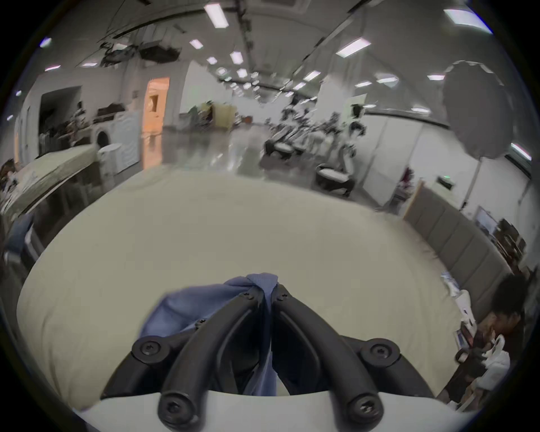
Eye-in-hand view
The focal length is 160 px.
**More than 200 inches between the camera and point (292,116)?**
No.

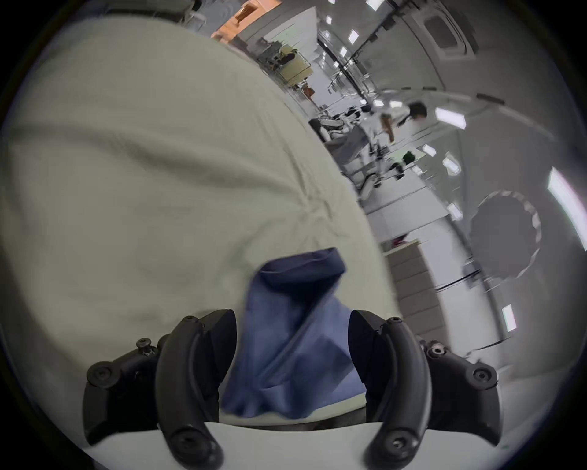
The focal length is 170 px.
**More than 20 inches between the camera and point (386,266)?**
Yes.

